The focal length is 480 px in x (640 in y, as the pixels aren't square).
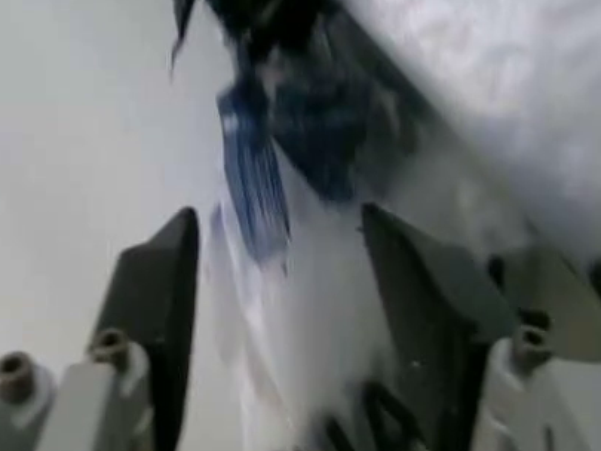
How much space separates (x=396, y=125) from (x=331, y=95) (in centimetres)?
2.5

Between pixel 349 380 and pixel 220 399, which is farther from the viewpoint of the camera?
pixel 220 399

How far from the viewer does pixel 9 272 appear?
1.335ft

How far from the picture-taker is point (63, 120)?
0.302 meters

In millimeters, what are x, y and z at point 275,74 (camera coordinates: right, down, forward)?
(-10, -42, 181)

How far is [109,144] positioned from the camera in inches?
11.50

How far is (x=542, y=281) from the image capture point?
0.174 m

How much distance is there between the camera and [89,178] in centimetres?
31.2

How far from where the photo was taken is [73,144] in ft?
1.007

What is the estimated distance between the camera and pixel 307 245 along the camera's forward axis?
0.192m

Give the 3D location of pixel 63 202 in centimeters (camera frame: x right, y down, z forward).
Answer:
(-17.6, -1.3, 33.5)

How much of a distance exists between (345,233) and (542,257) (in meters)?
0.066

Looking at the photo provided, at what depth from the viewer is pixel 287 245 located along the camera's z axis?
0.193m

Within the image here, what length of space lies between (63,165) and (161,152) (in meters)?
0.096

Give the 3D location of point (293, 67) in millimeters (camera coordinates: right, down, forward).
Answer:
(-3, -44, 181)

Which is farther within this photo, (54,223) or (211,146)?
(54,223)

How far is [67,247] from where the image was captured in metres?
0.352

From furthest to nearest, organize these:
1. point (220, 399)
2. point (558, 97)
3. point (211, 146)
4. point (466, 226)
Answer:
point (220, 399)
point (211, 146)
point (466, 226)
point (558, 97)

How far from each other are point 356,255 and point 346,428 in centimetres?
5.5

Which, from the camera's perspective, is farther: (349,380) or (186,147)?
(186,147)

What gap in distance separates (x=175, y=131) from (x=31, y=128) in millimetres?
133

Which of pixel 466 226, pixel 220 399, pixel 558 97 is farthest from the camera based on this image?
pixel 220 399
